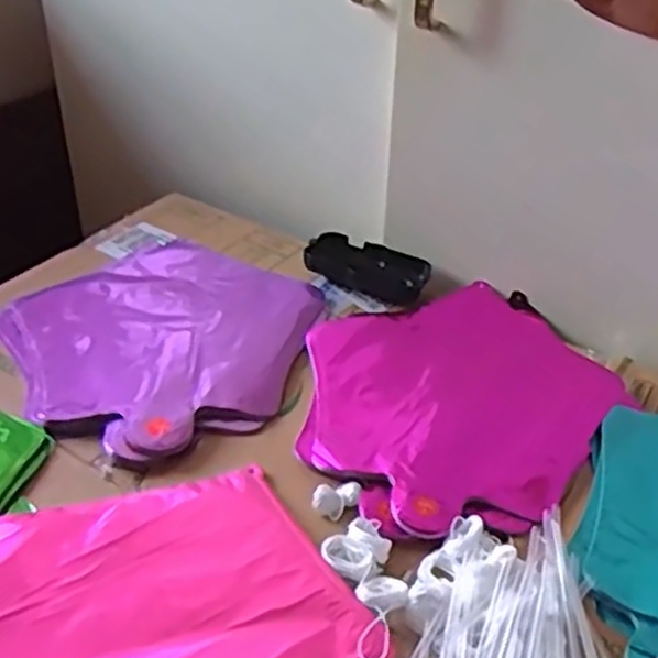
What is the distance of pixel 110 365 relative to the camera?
2.093ft

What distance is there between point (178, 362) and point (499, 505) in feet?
0.86

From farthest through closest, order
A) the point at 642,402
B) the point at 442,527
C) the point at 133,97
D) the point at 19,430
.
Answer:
the point at 133,97, the point at 642,402, the point at 19,430, the point at 442,527

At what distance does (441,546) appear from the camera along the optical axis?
1.653 ft

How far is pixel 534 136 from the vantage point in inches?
26.53

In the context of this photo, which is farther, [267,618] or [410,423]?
[410,423]

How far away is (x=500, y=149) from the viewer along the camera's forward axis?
68.5 cm

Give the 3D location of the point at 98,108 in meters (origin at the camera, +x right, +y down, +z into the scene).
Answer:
(-0.300, -0.289, 1.103)

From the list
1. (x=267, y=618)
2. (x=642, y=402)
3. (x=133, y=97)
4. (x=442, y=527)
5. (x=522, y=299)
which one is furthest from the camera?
(x=133, y=97)

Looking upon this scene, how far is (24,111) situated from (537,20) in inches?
28.37

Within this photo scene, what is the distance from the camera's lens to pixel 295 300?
0.71 m

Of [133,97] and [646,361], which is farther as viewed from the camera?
[133,97]

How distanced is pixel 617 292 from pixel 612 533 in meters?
0.25

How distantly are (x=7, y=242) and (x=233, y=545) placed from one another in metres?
0.80

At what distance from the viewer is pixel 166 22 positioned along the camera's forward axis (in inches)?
40.61

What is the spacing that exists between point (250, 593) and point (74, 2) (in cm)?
78.1

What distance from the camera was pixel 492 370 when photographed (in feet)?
2.12

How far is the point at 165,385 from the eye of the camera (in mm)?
617

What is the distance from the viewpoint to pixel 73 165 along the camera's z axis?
1.12m

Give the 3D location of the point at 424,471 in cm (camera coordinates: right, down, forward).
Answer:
(6.3, 9.3, 54.4)

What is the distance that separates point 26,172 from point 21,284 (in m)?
0.44

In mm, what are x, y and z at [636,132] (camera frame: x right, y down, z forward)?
(249, -159, 650)

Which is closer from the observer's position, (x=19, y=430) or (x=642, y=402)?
(x=19, y=430)
